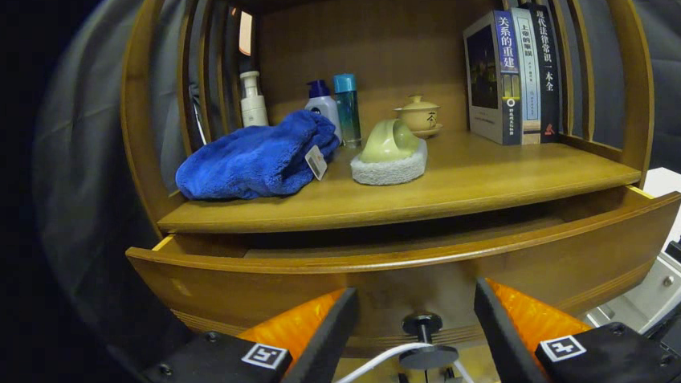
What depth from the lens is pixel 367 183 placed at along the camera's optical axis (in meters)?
0.269

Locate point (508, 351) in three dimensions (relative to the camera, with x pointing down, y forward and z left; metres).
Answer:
(0.071, 0.065, -0.056)

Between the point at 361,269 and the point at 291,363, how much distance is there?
0.072 meters

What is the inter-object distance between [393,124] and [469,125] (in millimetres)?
330

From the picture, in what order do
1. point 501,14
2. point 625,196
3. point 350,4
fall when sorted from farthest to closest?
1. point 350,4
2. point 501,14
3. point 625,196

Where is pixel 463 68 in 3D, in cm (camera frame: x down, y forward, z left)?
(-30.9, 46.4, -24.8)

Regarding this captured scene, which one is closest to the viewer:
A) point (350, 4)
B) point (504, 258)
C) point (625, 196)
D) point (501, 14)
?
point (504, 258)

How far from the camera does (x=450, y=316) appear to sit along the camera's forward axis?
136 mm

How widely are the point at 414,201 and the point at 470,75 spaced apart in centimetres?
39.1

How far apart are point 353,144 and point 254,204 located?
0.899ft

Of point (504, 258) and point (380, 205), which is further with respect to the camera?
point (380, 205)

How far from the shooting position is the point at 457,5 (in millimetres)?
397

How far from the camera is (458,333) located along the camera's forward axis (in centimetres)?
14.0

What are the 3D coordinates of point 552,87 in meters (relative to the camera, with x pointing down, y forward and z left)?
(-0.191, 0.279, -0.317)

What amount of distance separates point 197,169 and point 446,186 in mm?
286

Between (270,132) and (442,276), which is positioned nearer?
(442,276)

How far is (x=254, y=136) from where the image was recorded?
354 millimetres

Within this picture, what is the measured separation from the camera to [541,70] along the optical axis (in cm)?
27.2

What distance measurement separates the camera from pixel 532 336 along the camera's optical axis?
6.7 cm

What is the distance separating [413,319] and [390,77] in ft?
1.703

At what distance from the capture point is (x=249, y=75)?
43.3 cm

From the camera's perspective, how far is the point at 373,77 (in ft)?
1.663

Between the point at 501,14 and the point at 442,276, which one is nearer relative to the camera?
the point at 442,276
